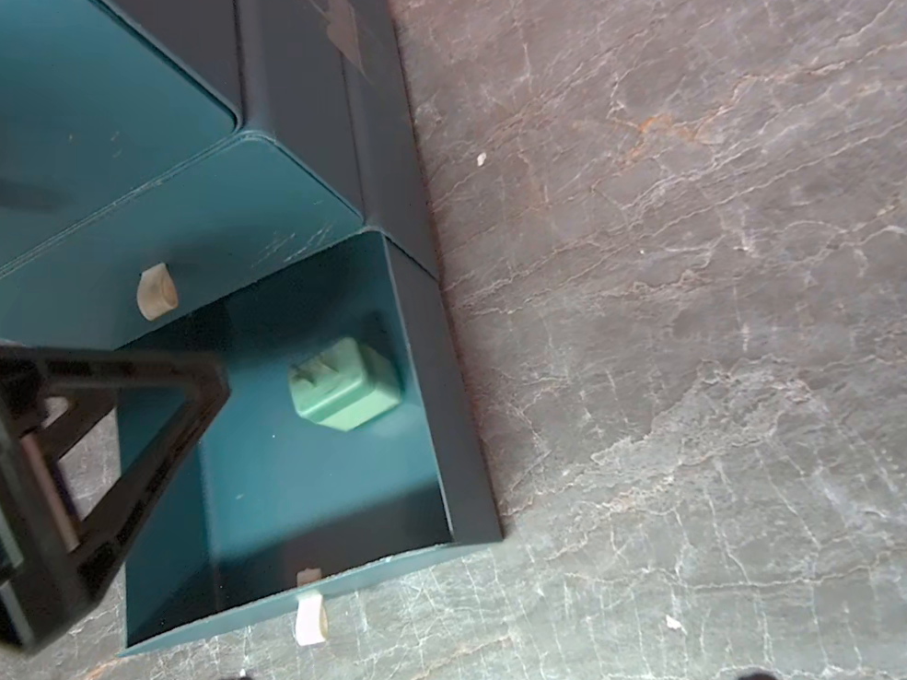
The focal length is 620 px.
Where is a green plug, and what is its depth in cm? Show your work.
Position in the image: (343, 397)
Endpoints: (324, 348), (364, 424)
Size in the image = √((364 - 324)² + (424 - 348)²) = 86 px
True size ≈ 4.4 cm
Depth = focal length · true size / size in the image = 620 · 4.4 / 86 = 31.7 cm
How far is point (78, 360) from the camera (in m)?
0.163
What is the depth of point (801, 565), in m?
0.251
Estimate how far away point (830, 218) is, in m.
0.277
